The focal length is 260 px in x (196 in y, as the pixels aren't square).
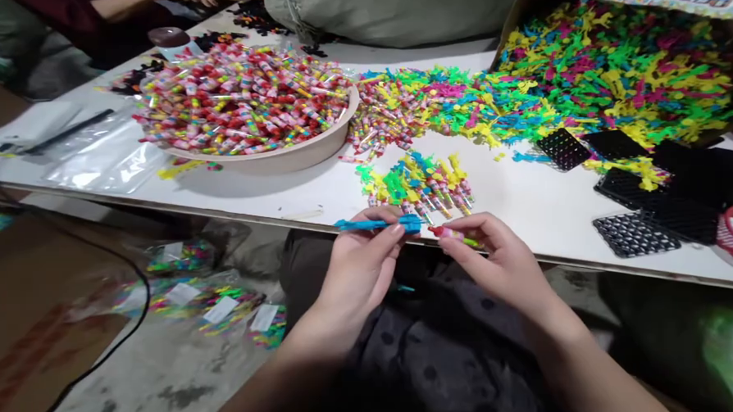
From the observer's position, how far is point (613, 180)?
41.2 centimetres

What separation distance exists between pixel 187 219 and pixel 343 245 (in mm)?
1165

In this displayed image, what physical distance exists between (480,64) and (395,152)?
0.506m

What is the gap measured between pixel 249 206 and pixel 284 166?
111 mm

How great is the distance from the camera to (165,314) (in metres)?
0.901

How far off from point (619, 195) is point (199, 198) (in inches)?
29.72

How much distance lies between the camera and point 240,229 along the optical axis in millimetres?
1137

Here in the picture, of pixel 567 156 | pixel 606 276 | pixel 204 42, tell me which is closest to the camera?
pixel 567 156

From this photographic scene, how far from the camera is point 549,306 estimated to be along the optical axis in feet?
0.670

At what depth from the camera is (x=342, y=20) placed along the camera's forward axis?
23.53 inches

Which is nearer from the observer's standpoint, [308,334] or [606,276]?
[308,334]

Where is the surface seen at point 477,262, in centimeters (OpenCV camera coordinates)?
(9.2, 6.1, 21.2)

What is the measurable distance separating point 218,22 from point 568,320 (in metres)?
1.349

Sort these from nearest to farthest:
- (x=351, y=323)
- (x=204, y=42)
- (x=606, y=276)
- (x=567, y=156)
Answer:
(x=351, y=323), (x=567, y=156), (x=204, y=42), (x=606, y=276)

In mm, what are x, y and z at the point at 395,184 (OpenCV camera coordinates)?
(53, -52, 452)

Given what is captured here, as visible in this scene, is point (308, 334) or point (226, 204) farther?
point (226, 204)

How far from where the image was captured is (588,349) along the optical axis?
0.688ft

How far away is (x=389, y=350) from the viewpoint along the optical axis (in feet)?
1.249

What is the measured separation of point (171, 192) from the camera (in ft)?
1.697

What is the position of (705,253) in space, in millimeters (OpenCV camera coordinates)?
(550, 107, 353)

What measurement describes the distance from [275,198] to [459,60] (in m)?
0.715

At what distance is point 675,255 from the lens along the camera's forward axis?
356 mm

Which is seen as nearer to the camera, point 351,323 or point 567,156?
point 351,323
